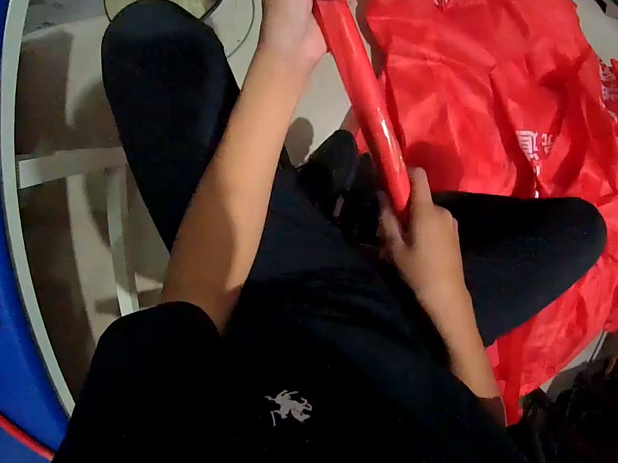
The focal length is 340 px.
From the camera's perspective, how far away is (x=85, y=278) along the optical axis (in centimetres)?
92.6

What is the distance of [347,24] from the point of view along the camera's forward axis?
0.243m

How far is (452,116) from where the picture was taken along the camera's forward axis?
2.654ft

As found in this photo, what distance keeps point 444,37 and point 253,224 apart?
83.5 centimetres

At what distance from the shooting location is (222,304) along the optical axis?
31.3 cm

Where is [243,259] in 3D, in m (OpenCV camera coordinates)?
(-0.062, 0.027, 0.316)

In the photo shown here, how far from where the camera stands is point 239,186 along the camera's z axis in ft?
0.937

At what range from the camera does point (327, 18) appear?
24.0 centimetres

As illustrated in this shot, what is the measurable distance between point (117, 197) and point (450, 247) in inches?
28.55

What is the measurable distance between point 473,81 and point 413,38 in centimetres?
20.8

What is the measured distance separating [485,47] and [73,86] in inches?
49.76

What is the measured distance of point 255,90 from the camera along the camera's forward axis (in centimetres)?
26.1

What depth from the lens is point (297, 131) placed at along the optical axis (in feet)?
2.811

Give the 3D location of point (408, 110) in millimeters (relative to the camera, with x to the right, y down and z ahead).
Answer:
(257, -308, 801)

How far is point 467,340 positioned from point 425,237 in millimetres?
124

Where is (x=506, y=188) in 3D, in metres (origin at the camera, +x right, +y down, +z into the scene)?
(0.622, -0.129, 0.924)

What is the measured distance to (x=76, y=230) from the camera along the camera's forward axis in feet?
2.934
